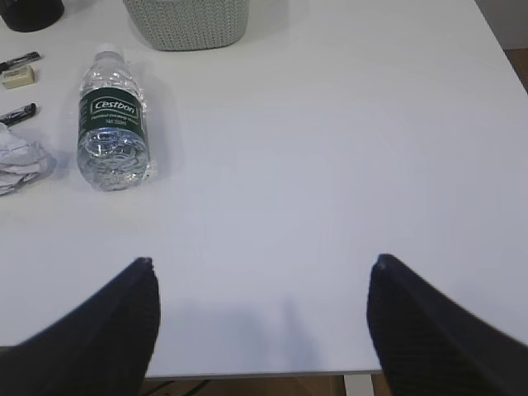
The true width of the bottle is 7 cm.
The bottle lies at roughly 37 cm from the camera.
